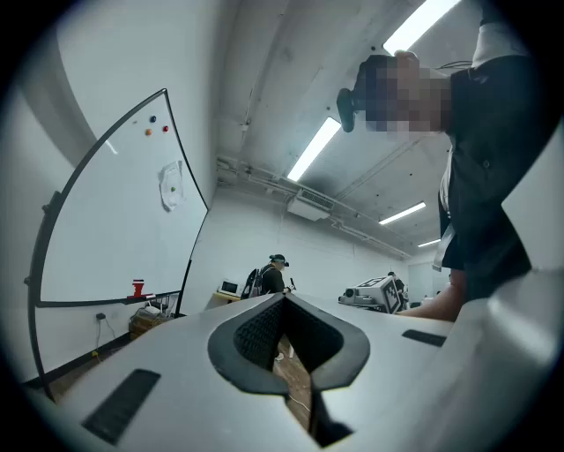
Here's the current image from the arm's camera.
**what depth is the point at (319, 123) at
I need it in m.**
Around 1.670 m

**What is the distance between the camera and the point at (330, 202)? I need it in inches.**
Around 114.9 in

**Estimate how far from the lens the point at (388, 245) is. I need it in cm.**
Around 413.5 cm

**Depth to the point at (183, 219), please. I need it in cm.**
Around 92.1 cm

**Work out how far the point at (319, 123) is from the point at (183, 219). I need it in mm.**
Around 2157 mm

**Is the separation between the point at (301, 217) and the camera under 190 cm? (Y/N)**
N

